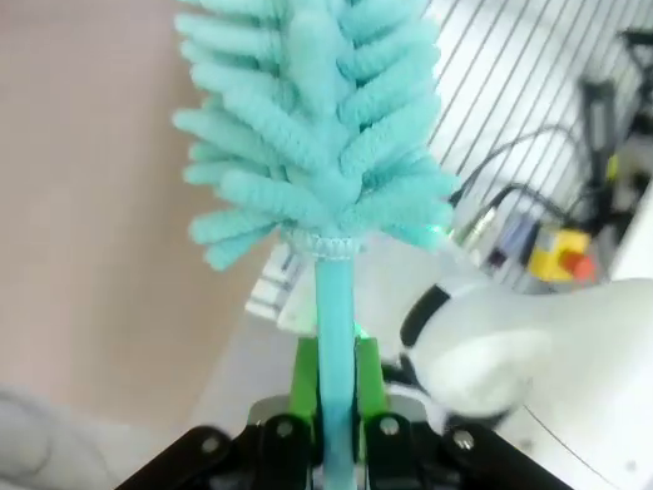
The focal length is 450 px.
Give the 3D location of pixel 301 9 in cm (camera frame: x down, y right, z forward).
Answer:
(-5.6, -0.6, 9.8)

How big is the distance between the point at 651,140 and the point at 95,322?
793 mm

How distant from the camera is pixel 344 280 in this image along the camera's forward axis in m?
0.119

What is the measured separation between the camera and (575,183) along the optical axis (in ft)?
2.070

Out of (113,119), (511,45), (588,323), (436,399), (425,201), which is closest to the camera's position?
(425,201)

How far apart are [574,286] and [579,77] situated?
31.4 centimetres

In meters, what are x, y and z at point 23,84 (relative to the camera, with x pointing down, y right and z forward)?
(-0.108, -0.203, 0.243)

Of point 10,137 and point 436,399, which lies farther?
point 436,399

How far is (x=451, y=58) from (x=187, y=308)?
1.320ft

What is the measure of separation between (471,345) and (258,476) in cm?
25.2

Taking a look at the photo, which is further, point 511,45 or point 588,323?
point 511,45

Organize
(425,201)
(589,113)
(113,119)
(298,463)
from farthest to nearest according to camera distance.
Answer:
1. (589,113)
2. (113,119)
3. (425,201)
4. (298,463)

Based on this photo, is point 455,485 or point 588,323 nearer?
point 455,485

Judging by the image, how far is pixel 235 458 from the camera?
100mm

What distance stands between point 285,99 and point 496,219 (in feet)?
1.789

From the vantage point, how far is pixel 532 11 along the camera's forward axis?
1.644ft

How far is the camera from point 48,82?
0.250m

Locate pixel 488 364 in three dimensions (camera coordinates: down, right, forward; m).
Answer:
(0.086, 0.117, 0.308)

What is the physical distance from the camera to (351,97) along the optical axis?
108 millimetres

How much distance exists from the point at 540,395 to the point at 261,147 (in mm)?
235

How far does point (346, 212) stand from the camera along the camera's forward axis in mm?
112

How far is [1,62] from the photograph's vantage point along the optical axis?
0.758 ft

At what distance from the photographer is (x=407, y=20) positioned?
0.354ft
